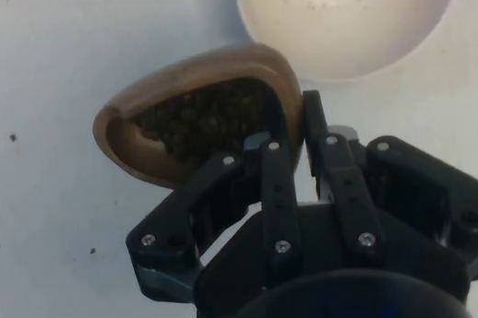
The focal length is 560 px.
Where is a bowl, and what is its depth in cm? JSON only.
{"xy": [342, 22], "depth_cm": 34.7}
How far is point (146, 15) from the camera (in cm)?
36.2
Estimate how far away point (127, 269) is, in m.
0.49
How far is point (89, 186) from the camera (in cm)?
44.4
